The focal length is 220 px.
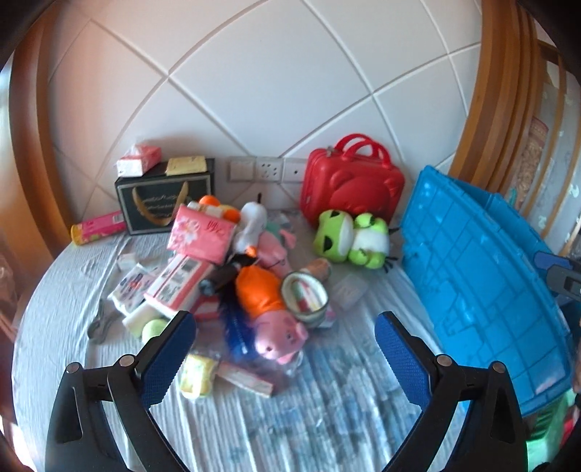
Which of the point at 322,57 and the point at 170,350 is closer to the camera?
the point at 170,350

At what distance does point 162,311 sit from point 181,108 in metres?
0.522

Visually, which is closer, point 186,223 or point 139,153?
point 186,223

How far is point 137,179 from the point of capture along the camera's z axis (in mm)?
461

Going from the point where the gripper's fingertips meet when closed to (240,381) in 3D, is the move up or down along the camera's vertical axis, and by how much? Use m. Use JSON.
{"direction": "down", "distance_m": 0.188}

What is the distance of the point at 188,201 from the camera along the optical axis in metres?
0.549

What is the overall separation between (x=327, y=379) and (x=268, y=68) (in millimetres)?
743

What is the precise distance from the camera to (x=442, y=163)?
0.758m

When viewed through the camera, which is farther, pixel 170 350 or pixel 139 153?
pixel 139 153

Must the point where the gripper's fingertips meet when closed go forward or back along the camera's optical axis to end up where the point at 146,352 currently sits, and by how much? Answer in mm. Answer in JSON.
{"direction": "back", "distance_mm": 59}

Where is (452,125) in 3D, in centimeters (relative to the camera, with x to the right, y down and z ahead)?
(68.3, -50.6, 63.2)

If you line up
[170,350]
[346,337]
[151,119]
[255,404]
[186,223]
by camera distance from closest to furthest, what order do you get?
1. [170,350]
2. [255,404]
3. [186,223]
4. [346,337]
5. [151,119]

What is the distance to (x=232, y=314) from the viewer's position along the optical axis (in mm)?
371

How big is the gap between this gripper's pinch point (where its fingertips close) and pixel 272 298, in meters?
0.264

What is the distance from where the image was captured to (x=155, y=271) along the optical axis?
0.459 m

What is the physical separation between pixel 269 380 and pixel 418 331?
36.6cm

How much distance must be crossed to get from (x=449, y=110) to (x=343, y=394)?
3.308ft

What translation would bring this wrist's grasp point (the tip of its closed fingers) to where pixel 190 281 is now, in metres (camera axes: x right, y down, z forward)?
(-0.164, 0.022, 0.227)

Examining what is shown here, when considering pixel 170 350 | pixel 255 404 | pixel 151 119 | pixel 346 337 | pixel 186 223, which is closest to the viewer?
pixel 170 350

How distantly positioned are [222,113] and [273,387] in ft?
2.179

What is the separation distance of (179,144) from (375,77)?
63.3 centimetres

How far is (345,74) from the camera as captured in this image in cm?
49.6

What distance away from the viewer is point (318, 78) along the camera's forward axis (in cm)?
49.7

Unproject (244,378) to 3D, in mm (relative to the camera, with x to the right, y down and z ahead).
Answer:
(-71, 219, 326)

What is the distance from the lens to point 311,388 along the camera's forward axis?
0.342 metres

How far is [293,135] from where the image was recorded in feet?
2.001

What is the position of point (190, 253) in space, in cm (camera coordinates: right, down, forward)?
(-17.9, 0.9, 39.2)
